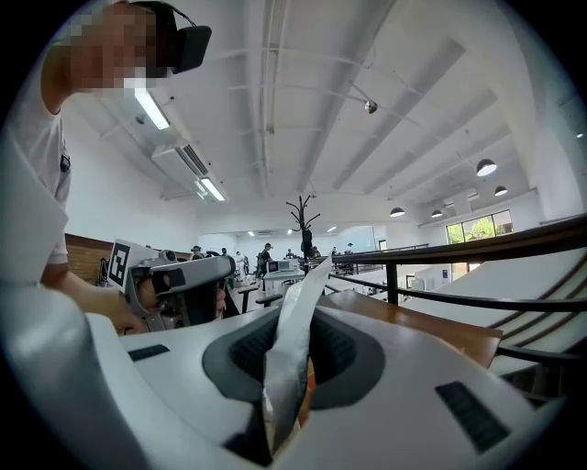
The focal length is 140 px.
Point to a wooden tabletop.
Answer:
(432, 330)

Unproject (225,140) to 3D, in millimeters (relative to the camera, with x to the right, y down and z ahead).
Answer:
(-1653, -2365, 2717)

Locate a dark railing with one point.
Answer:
[459,251]

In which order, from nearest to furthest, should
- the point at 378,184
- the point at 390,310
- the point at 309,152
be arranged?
1. the point at 390,310
2. the point at 309,152
3. the point at 378,184

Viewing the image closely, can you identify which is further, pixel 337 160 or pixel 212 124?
pixel 337 160

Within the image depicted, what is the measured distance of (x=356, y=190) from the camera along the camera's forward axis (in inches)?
237.50

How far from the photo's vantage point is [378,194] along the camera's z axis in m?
6.016

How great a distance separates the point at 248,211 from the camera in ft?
18.266

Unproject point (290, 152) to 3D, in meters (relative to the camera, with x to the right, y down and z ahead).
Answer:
(-0.115, -2.509, 3.632)

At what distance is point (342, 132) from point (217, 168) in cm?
367.0

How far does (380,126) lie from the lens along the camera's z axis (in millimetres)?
2705

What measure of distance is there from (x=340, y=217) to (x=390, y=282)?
5560 mm

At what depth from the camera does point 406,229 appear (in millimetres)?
6708

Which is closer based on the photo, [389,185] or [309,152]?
[309,152]

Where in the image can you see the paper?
(292, 341)

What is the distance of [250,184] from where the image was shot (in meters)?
4.796

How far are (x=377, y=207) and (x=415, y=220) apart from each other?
294.6 centimetres

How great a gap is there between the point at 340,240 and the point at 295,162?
4.605 meters

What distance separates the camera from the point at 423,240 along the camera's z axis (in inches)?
264.71

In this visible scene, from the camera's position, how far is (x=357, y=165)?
4.226 m
